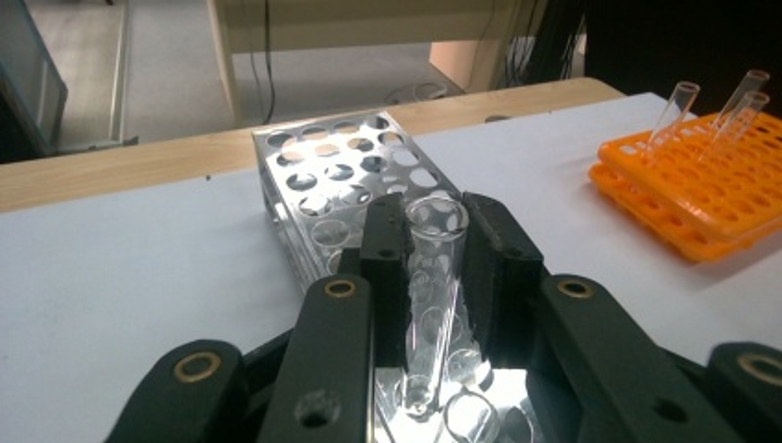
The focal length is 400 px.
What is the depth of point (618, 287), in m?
0.298
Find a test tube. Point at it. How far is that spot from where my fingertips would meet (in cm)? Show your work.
Where the fingertips would meet: at (426, 228), depth ≈ 11.2 cm
Test tube: at (685, 91), depth ≈ 28.9 cm
Forward = object depth − fingertip depth = 28.9 − 11.2 = 17.7 cm
Right of the fingertips ≈ 20.5 cm
Down from the fingertips ≈ -9.7 cm
Straight-line distance = √(forward² + right² + down²) = √(17.7² + 20.5² + (-9.7)²) = 28.8 cm
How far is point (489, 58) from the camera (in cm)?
179.4
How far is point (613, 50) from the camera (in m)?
1.293
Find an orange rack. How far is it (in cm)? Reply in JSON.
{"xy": [701, 194], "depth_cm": 31.4}
